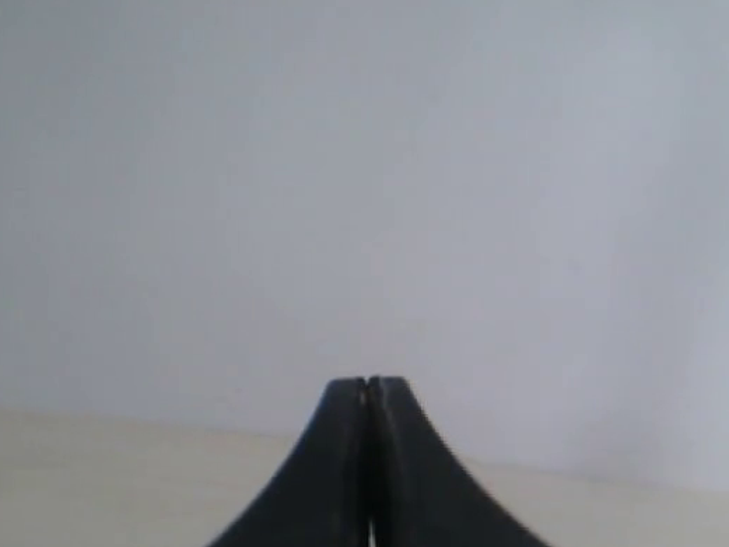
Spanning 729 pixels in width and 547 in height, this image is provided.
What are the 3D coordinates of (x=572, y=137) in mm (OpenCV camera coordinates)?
(204, -133, 675)

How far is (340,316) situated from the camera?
696 mm

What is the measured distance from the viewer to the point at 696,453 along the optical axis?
77.4cm

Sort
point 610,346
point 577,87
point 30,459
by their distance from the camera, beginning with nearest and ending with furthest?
point 30,459 < point 577,87 < point 610,346

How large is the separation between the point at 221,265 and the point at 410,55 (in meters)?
0.270

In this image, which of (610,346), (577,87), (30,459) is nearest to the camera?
(30,459)

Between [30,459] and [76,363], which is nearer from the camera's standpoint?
[30,459]

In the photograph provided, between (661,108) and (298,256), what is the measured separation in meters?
0.384

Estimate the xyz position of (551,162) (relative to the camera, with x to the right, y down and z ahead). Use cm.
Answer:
(18.5, -10.9, 67.9)

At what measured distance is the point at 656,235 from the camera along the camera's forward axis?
2.326 feet

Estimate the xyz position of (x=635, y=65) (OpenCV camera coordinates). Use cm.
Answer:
(26.1, -20.1, 66.3)

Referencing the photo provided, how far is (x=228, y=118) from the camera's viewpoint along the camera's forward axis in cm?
63.6

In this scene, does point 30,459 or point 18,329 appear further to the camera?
point 18,329

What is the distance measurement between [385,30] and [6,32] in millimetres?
333

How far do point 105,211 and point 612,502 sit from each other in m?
0.574

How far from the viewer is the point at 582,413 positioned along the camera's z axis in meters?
0.750

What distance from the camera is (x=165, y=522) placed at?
1.802 ft

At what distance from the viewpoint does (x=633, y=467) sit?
771 millimetres

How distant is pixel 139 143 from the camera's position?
63.3 centimetres

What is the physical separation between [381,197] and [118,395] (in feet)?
1.072

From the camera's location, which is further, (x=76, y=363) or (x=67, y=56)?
(x=76, y=363)

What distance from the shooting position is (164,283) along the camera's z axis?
2.194 feet

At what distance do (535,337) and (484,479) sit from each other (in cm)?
15.2
